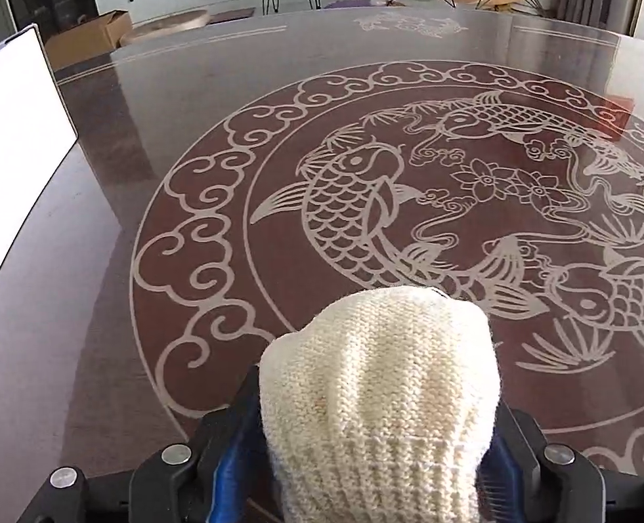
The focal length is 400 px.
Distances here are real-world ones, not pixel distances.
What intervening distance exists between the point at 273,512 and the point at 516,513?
72mm

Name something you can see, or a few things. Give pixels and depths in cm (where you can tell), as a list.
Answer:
- cream knitted glove (379,409): 7.8 cm
- glass table (504,94)

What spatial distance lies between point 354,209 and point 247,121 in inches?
4.30

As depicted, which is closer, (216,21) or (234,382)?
(234,382)

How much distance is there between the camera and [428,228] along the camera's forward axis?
0.169 meters

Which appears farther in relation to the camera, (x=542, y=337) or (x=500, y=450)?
(x=542, y=337)

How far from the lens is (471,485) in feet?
0.229

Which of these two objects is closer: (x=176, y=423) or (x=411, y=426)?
(x=411, y=426)

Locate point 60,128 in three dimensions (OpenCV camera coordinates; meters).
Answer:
(-0.196, -0.099, 0.243)

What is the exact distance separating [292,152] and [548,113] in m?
0.175

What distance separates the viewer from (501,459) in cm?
7.3

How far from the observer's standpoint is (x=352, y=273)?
0.516ft

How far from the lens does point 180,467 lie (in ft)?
0.234

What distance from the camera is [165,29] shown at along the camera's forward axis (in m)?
2.046

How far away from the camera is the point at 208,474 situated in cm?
7.1

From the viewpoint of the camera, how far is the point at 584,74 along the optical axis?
0.281 metres

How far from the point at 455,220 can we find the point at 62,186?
0.242 meters

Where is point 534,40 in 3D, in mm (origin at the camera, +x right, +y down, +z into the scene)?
(219, -239, 338)
